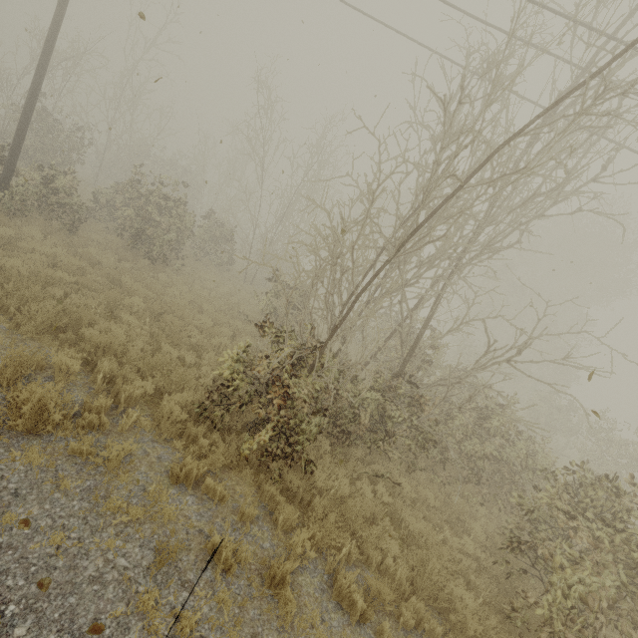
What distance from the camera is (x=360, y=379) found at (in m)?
8.73

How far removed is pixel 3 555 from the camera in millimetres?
3232

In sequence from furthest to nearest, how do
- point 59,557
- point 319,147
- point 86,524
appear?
point 319,147, point 86,524, point 59,557

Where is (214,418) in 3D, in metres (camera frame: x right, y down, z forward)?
(-2.14, 2.03, 6.54)

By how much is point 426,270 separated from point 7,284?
9881 millimetres

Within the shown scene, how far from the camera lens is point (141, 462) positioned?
499 centimetres

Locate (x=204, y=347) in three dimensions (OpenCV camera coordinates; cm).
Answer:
(-328, 82, 918)

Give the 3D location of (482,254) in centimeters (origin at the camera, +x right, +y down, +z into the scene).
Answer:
(400, -157, 778)

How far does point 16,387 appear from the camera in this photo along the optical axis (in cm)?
461

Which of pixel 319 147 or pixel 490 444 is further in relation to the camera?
pixel 319 147

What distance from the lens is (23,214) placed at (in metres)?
11.3

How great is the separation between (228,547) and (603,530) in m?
6.54

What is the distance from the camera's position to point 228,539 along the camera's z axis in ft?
14.5

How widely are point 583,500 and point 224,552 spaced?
22.6 feet

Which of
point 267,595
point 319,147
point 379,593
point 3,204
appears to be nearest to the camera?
point 267,595

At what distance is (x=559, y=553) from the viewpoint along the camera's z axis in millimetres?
5832

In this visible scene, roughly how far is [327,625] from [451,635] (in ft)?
6.94

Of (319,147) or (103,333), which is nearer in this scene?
(103,333)

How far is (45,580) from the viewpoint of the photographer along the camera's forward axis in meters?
3.20

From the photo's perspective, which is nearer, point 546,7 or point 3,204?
point 546,7

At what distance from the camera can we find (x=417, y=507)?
7383 millimetres

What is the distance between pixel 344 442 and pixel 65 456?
5.13 m

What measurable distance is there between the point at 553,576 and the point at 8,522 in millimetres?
7678
